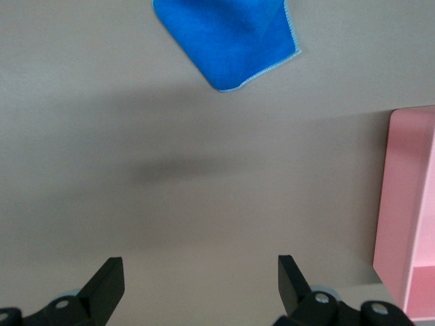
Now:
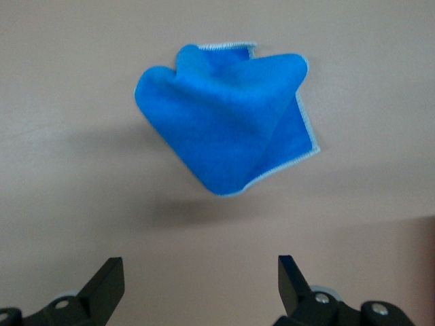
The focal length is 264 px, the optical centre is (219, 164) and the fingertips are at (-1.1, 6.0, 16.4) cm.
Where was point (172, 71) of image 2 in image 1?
out of view
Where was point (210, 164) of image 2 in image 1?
[214, 62]
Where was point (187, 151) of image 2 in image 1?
[196, 51]
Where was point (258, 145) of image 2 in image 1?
[253, 42]
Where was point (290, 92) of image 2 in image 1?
out of view
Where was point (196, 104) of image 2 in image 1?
[204, 8]
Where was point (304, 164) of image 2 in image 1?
[288, 65]
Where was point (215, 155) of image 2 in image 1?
[219, 54]
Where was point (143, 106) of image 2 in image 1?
[161, 12]
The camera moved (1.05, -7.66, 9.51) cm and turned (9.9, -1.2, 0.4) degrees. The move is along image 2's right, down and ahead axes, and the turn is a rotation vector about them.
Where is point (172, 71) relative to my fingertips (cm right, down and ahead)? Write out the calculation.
In image 1: out of view, so can't triangulate
Depth by eye ≈ 23.0 cm
Right of the camera = (x - centre x) * depth / focal length = (172 - 219) * 23.0 / 264 = -4.1 cm
Down from the camera = (y - centre y) * depth / focal length = (71 - 164) * 23.0 / 264 = -8.1 cm
From the fingertips = (right, down, depth) - fingertips = (-4.1, -8.1, 23.0) - (-1.1, 6.0, 16.4) = (-3.0, -14.1, 6.6) cm
Would closing now pinch that exact spot? no
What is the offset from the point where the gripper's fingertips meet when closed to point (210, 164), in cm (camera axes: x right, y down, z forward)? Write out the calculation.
In image 1: (214, 62)
Lens distortion: small
Corrected for the turn = (214, 62) rotated by (-9.9, 1.2, -0.4) degrees = (219, 112)
Disparity in y = 112 - 164 = -52 px
Pixels from centre = 112 - 164 = -52 px
Depth = (focal length * move down - pixels from centre * move ahead) / disparity = (264 * (-7.66) - (-52) * 9.51) / (-52) = (-2022.24 - (-494.52)) / (-52) = -1527.72 / (-52) = 29.4 cm
Right of the camera = (x - centre x) * depth / focal length = (210 - 219) * 29.4 / 264 = -1.0 cm
Down from the camera = (y - centre y) * depth / focal length = (164 - 164) * 29.4 / 264 = 0.0 cm
From the fingertips = (right, down, depth) - fingertips = (-1.0, 0.0, 29.4) - (-1.1, 6.0, 16.4) = (0.1, -6.0, 13.0) cm
Would closing now pinch that exact spot? no
